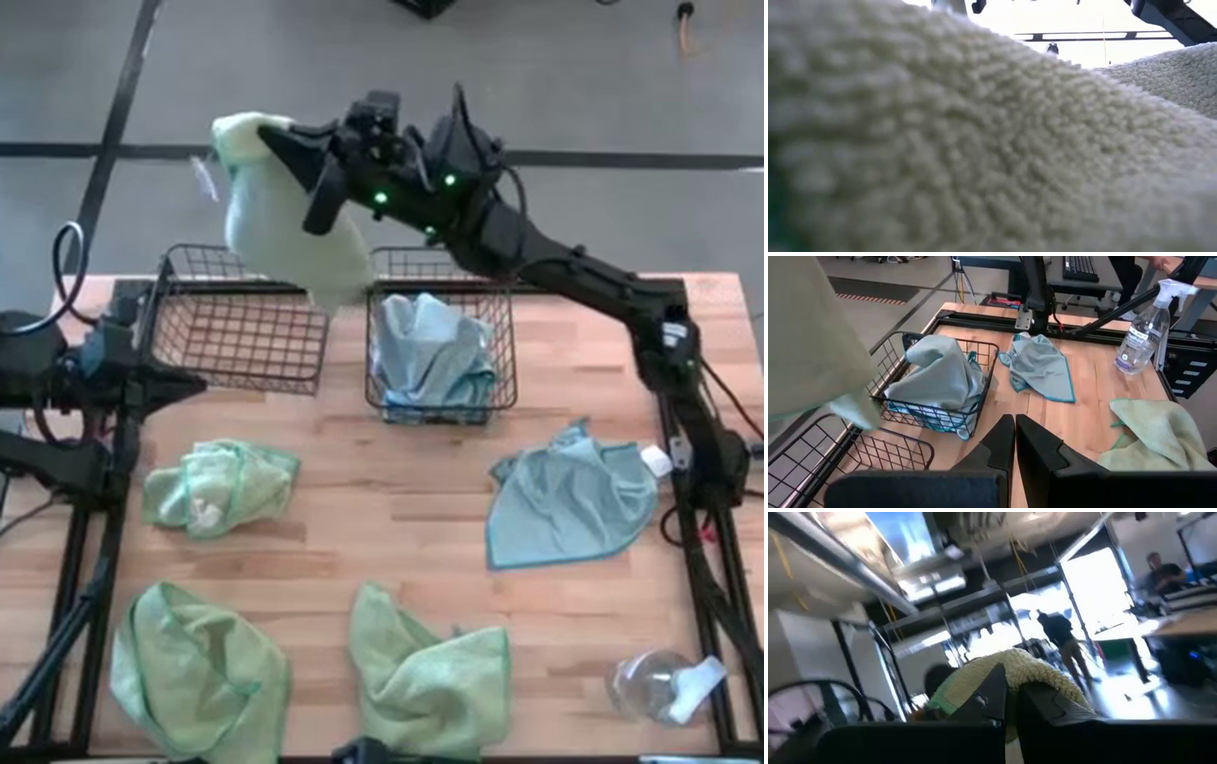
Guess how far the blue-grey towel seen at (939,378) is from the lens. The camera is 43.0 cm from the blue-grey towel seen at (939,378).
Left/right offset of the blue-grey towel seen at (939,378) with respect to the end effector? From here, 11.4 cm left.
